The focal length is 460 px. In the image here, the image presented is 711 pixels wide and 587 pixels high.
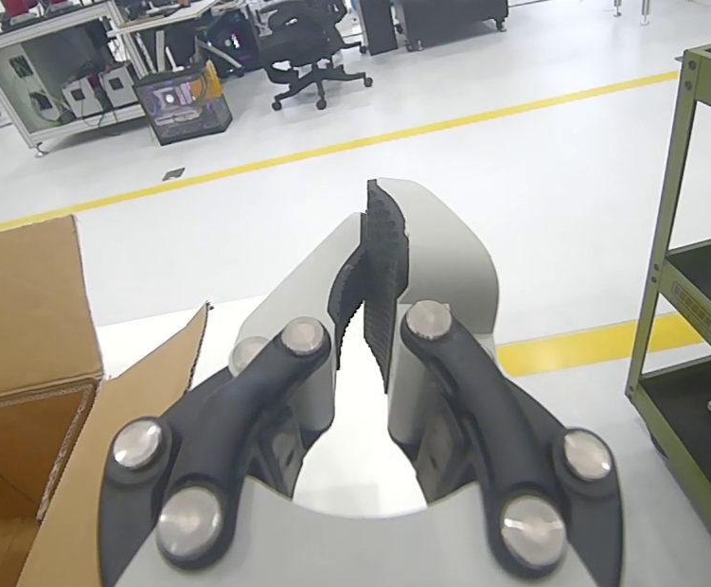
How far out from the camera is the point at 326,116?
2.635 m

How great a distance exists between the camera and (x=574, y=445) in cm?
7.1

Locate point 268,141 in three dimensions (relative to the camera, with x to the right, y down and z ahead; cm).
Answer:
(-52.4, -87.0, 255.3)

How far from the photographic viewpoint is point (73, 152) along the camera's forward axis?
3169 mm

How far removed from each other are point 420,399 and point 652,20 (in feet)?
11.912

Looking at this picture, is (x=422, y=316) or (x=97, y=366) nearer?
(x=422, y=316)

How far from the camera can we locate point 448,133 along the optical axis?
2132 millimetres

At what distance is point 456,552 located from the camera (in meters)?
0.062

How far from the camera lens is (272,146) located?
97.68 inches

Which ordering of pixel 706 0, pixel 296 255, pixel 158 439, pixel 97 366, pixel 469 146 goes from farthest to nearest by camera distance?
pixel 706 0
pixel 469 146
pixel 296 255
pixel 97 366
pixel 158 439

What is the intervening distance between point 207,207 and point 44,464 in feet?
6.206

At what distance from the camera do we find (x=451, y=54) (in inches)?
115.17

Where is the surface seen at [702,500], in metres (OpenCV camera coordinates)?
(0.559, 0.339, 0.739)

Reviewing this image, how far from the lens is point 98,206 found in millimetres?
2405

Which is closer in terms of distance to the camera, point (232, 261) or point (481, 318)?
point (481, 318)

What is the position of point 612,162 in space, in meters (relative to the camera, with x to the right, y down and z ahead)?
(0.991, -0.498, 1.658)

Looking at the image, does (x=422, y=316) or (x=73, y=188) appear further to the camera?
(x=73, y=188)

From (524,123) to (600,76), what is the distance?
2.042ft

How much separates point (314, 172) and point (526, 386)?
1.460 metres

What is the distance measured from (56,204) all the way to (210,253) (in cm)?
134.7

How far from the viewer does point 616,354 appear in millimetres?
1102

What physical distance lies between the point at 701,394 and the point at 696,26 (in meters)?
2.724

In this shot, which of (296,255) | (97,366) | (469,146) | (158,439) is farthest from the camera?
(469,146)
